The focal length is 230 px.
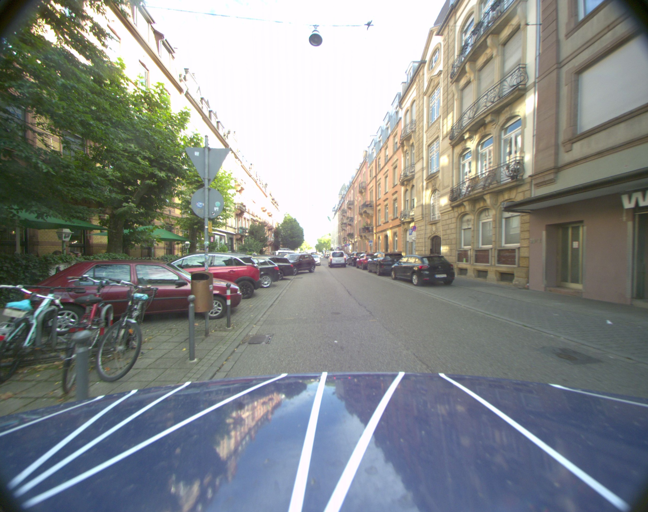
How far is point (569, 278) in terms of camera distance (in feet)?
25.1

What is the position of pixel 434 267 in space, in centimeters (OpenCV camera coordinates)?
(469, 37, 982)

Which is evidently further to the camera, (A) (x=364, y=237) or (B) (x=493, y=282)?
(A) (x=364, y=237)

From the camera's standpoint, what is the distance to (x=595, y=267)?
6.58 m

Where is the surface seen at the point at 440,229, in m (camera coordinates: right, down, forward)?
(7.67, -1.93, 15.13)

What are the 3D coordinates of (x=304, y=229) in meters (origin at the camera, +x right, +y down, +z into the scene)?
(-6.97, -9.63, 75.35)

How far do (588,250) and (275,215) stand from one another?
221 feet

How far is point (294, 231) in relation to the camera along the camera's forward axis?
62536 mm

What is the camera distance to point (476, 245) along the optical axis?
38.6 feet

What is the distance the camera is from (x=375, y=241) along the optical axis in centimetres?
3059

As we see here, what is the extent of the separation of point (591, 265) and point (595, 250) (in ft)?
1.50

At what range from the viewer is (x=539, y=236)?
822 cm

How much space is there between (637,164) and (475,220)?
5924 mm

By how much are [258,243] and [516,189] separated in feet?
102

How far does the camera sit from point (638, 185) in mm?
4965

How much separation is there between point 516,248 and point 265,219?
52.3 m

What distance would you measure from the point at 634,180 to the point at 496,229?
18.2 ft

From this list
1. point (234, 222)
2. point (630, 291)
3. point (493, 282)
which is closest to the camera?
point (630, 291)

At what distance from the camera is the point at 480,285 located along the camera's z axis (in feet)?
35.1

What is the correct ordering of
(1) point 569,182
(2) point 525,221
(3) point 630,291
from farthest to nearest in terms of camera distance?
1. (2) point 525,221
2. (1) point 569,182
3. (3) point 630,291

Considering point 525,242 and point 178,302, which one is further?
point 525,242

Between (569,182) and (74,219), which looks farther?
(569,182)

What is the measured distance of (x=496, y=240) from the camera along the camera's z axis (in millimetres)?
10374
